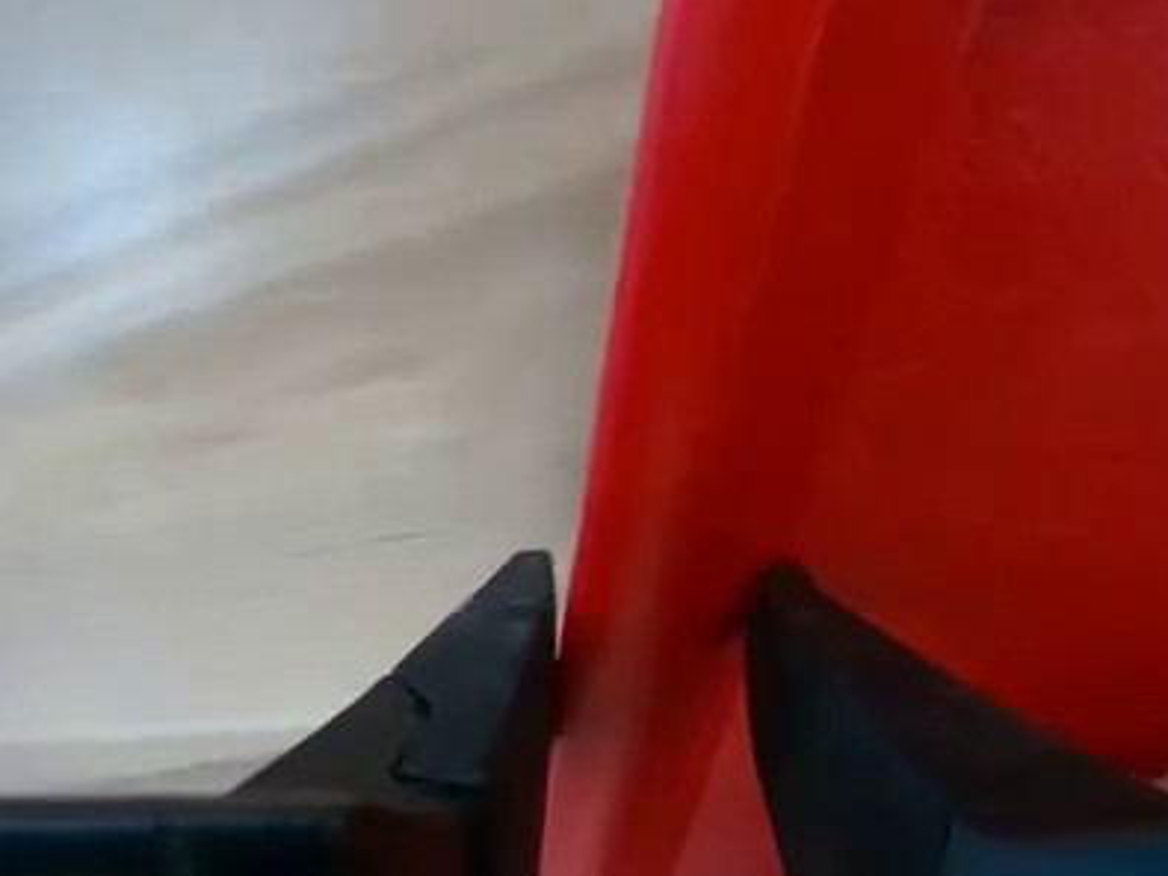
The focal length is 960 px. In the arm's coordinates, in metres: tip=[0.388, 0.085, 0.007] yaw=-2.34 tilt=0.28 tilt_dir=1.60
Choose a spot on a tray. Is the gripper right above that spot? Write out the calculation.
Tray: pixel (643, 673)
Spot straight below the gripper: (662, 610)
Offset right in the image ≈ -0.001 m
Offset up in the image ≈ -0.002 m
Image right, in the arm's axes = (cos(yaw), sin(yaw)) = (cos(-2.34), sin(-2.34)) = (-0.696, -0.718)
Image up, in the arm's axes = (-sin(yaw), cos(yaw)) = (0.718, -0.696)
Move = offset right × image right + offset up × image up = -0.001 × (-0.696, -0.718) + (-0.002) × (0.718, -0.696) = (-0.001, 0.002) m
New position = tip + move = (0.388, 0.085) + (-0.001, 0.002) = (0.387, 0.087) m
Distance to move = √((-0.001)² + 0.002²) = 0.002 m
Lined up (within 0.02 m)? 0.002 < 0.02, so yes
